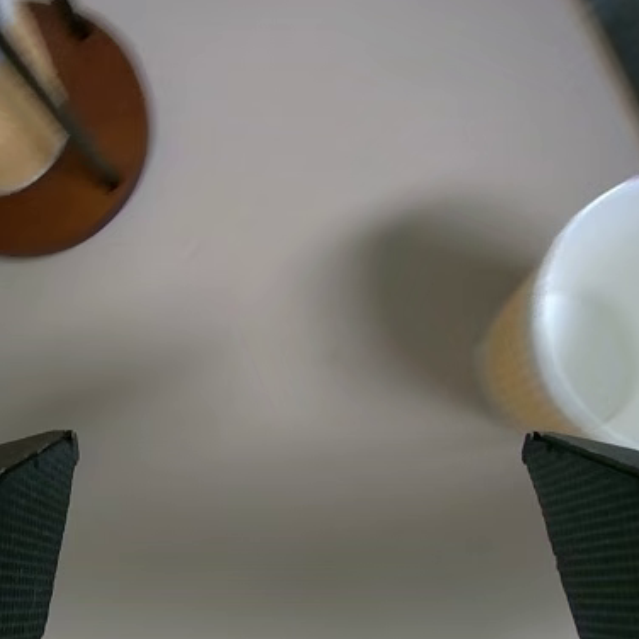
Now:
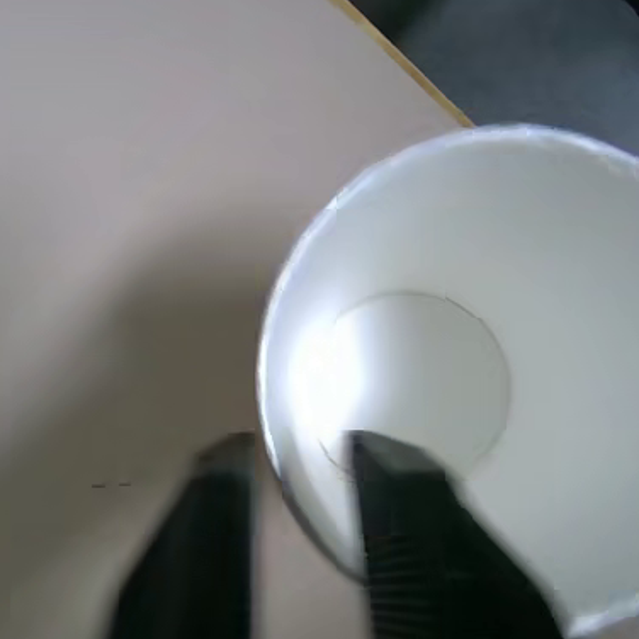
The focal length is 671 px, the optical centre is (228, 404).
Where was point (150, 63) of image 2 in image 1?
[469, 85]
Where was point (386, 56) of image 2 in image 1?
[638, 142]
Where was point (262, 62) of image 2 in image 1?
[548, 113]
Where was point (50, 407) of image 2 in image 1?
[307, 290]
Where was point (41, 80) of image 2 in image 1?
[389, 68]
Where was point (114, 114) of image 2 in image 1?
[430, 110]
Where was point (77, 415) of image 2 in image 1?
[324, 303]
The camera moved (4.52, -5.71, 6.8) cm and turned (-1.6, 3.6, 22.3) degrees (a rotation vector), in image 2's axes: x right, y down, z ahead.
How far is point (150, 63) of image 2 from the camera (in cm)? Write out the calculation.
Same point in image 1: (469, 85)
Lens distortion: too large to triangulate
Depth ≈ 19.2 cm
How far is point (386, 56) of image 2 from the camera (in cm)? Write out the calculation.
Same point in image 1: (638, 142)
Lens distortion: too large to triangulate
Depth ≈ 19.1 cm
